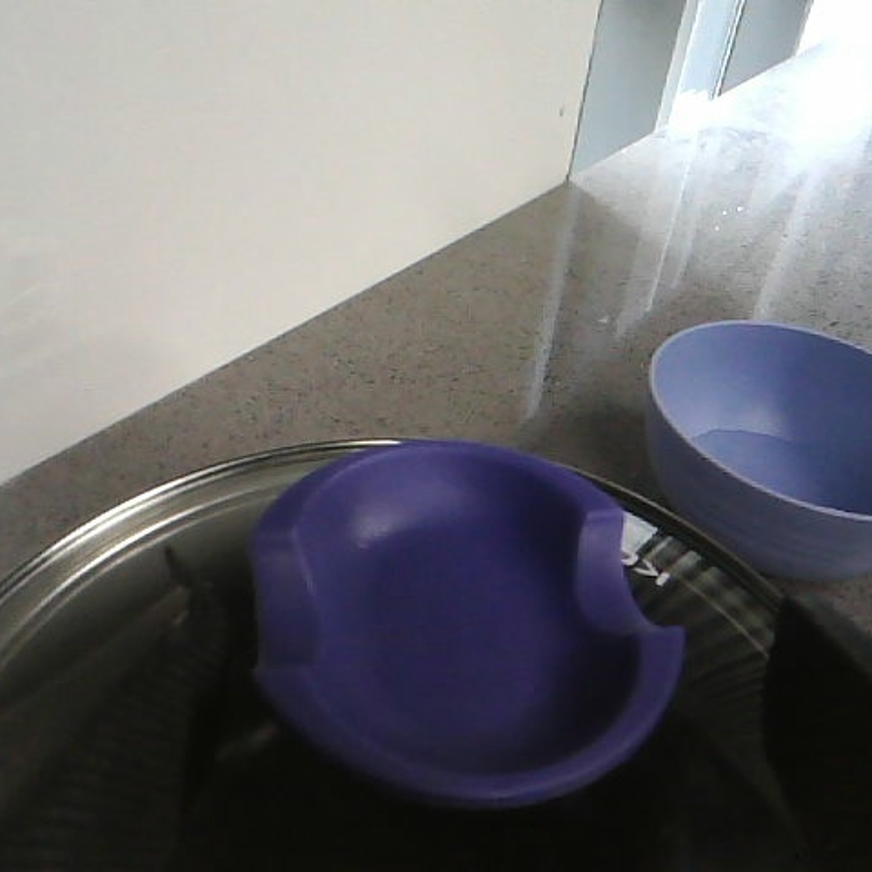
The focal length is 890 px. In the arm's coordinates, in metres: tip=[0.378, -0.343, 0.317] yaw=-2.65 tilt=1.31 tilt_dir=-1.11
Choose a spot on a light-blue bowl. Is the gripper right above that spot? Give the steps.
Light-blue bowl: at (802, 449)
Going straight down, the gripper lands at: (497, 682)
Gap right in the picture ≈ 0.186 m
Gap up in the picture ≈ 0.294 m
Picture right, in the arm's axes = (cos(yaw), sin(yaw)) = (cos(-2.65), sin(-2.65)) = (-0.882, -0.472)
Picture up, in the arm's axes = (-sin(yaw), cos(yaw)) = (0.472, -0.882)
Move = gap right · picture right + gap up · picture up = 0.186 · (-0.882, -0.472) + 0.294 · (0.472, -0.882) = (-0.025, -0.347) m
New position = tip + move = (0.378, -0.343) + (-0.025, -0.347) = (0.353, -0.690) m
Length of the move = √((-0.025)² + (-0.347)²) = 0.348 m
Lined up (within 0.02 m)? 0.348 ≥ 0.02, so no
